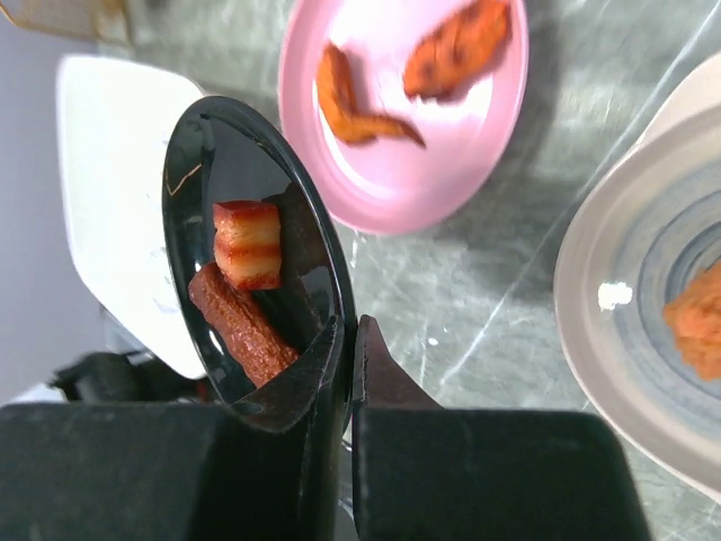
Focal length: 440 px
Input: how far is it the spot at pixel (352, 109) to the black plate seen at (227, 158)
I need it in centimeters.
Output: 15.6 cm
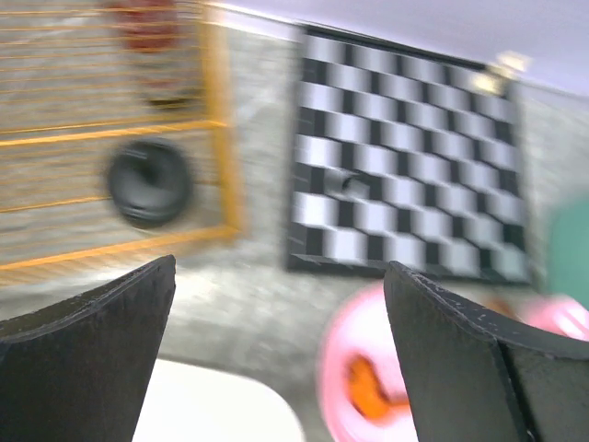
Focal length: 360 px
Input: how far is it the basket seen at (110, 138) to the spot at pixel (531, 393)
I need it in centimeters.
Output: 42.7 cm
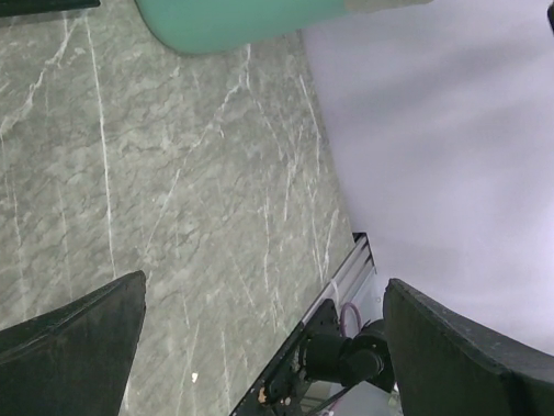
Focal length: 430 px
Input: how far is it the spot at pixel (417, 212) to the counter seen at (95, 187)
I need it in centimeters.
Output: 55.6 cm
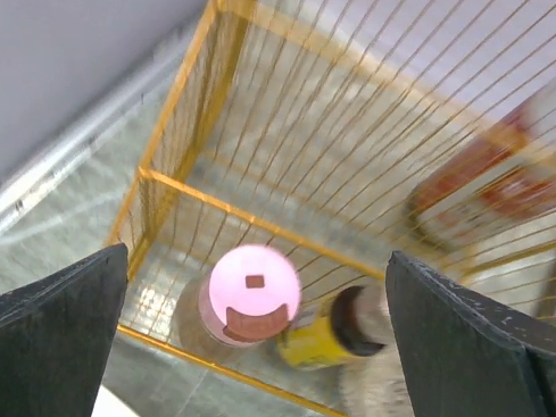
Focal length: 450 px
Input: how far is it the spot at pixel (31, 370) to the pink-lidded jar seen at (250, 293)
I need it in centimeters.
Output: 13.3 cm
